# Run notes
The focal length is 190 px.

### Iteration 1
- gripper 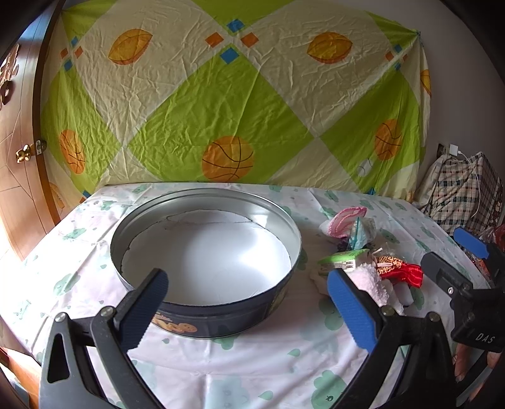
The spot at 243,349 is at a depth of 6.7 inches.
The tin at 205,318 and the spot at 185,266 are 5.0 inches apart.
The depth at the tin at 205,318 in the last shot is 6.1 inches.
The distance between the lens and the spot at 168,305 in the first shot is 5.7 inches.

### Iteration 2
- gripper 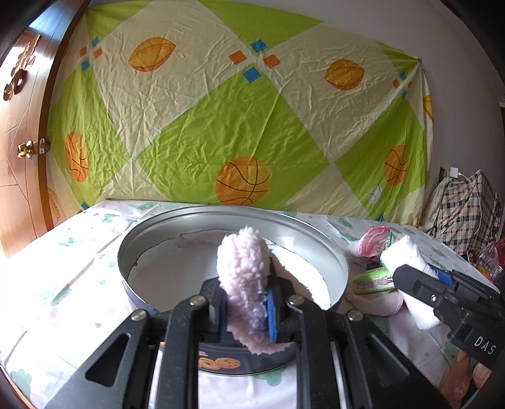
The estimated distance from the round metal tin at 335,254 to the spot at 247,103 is 15.8 inches.
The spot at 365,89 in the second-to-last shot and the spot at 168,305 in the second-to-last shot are 26.5 inches apart.
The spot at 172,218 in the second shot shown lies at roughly 11.9 inches from the camera.

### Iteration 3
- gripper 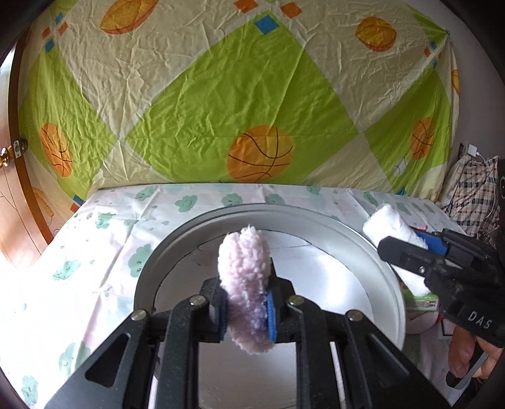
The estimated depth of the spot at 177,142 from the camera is 14.2 inches.

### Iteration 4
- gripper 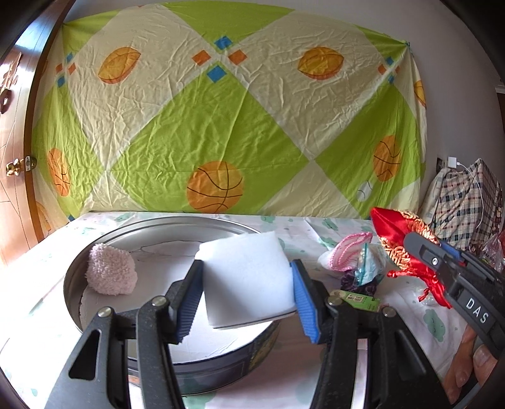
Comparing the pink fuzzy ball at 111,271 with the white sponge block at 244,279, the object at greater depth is the pink fuzzy ball.
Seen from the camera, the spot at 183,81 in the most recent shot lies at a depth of 14.4 inches.

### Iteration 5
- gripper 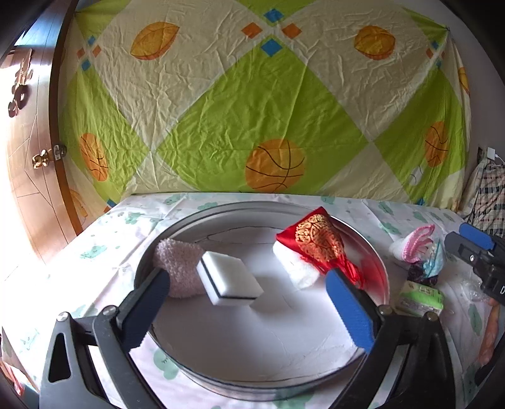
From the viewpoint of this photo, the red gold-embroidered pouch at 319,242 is 8.5 inches away.
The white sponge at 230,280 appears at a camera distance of 7.1 inches.
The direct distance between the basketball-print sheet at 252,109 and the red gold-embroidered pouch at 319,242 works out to 12.4 inches.
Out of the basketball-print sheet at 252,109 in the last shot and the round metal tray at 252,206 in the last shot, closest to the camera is the round metal tray.
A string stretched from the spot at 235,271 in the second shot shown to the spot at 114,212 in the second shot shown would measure 18.7 inches.
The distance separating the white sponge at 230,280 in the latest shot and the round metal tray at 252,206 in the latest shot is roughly 5.9 inches.
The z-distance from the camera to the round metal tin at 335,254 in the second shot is 8.8 inches.
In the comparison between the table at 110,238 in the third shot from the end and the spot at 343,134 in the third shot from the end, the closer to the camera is the table at 110,238 in the third shot from the end.
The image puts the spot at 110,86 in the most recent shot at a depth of 13.3 inches.
